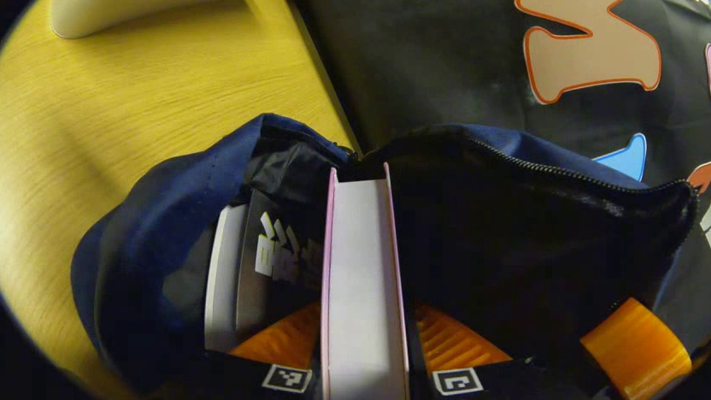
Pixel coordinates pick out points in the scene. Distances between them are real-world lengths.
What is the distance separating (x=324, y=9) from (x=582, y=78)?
1.386 feet

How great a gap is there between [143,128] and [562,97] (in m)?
0.522

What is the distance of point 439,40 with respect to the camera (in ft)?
1.011

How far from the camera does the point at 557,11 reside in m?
0.207

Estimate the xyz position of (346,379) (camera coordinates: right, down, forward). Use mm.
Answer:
(-5, 75, 81)

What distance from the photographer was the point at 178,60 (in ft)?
0.494

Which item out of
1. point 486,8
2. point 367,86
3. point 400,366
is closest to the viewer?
point 400,366

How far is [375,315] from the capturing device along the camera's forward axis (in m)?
0.098

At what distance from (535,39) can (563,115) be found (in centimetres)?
16.1

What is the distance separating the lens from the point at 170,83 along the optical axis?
14.8 cm

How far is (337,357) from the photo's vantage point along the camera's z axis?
0.088 metres

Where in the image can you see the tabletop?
[109,99]

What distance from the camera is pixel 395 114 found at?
427 mm

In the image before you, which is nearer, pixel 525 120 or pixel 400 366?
pixel 400 366

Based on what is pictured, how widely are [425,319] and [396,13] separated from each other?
391 mm

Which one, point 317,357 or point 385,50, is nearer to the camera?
point 317,357

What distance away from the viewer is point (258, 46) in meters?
0.245

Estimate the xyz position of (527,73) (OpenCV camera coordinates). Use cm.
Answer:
(25.8, -21.2, 30.9)

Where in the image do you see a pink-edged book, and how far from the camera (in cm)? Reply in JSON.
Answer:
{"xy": [358, 295], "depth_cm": 10.5}
